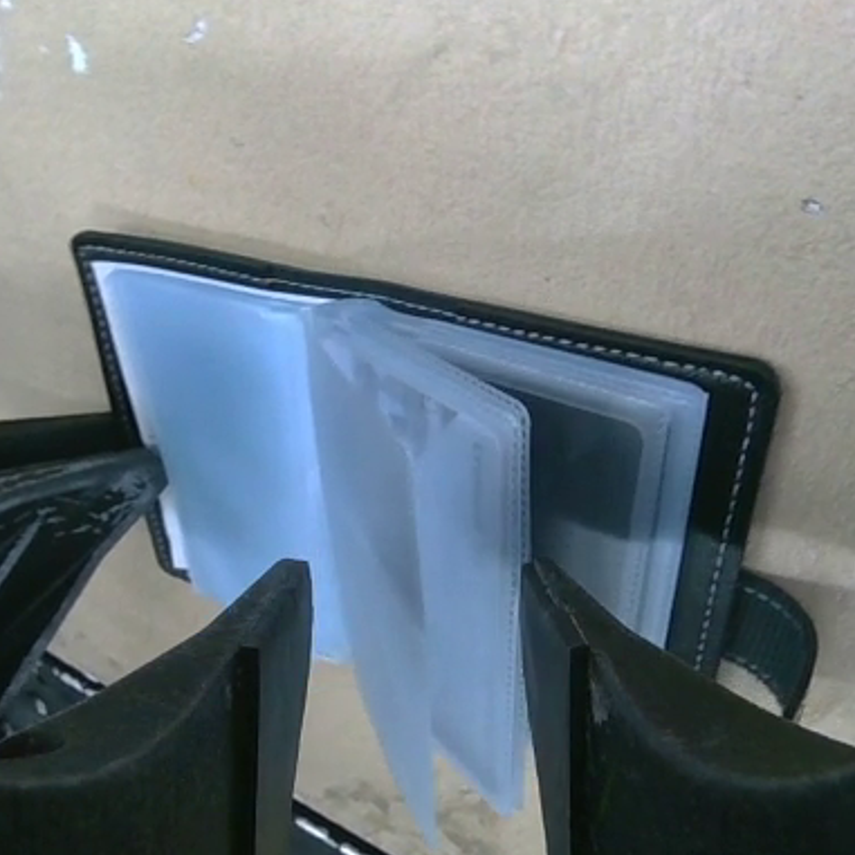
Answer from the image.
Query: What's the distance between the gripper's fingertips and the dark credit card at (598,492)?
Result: Distance from the claw tips to the dark credit card at (598,492) is estimated at 3.6 cm.
